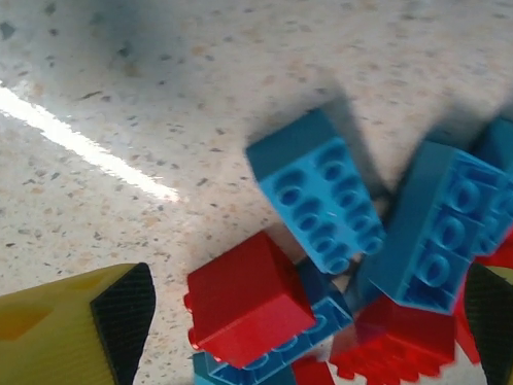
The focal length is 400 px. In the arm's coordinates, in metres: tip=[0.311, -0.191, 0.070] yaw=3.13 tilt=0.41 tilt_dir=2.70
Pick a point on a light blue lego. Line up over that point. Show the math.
Light blue lego: at (305, 169)
Where the gripper would land: (251, 151)
Offset right in the picture: about 0.015 m
Offset up in the picture: about -0.004 m
Picture right, in the arm's axes = (cos(yaw), sin(yaw)) = (cos(3.13), sin(3.13)) = (-1.000, 0.012)
Picture up, in the arm's axes = (-sin(yaw), cos(yaw)) = (-0.012, -1.000)
Move = offset right * picture right + offset up * picture up = 0.015 * (-1.000, 0.012) + (-0.004) * (-0.012, -1.000) = (-0.015, 0.004) m
Target = tip + move = (0.311, -0.191) + (-0.015, 0.004) = (0.296, -0.187) m
Length of the move = sqrt((-0.015)^2 + 0.004^2) = 0.016 m
Lined up to begin with (within 0.02 m)? 0.016 < 0.02, so yes
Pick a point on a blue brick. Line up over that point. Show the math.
Blue brick: at (435, 224)
Where the gripper would land: (251, 151)
Offset right in the picture: about 0.065 m
Offset up in the picture: about -0.040 m
Picture right, in the arm's axes = (cos(yaw), sin(yaw)) = (cos(3.13), sin(3.13)) = (-1.000, 0.012)
Picture up, in the arm's axes = (-sin(yaw), cos(yaw)) = (-0.012, -1.000)
Move = offset right * picture right + offset up * picture up = 0.065 * (-1.000, 0.012) + (-0.040) * (-0.012, -1.000) = (-0.065, 0.041) m
Target = tip + move = (0.311, -0.191) + (-0.065, 0.041) = (0.246, -0.150) m
Length of the move = sqrt((-0.065)^2 + 0.041^2) = 0.077 m
Lined up to begin with (within 0.02 m)? 0.077 >= 0.02, so no
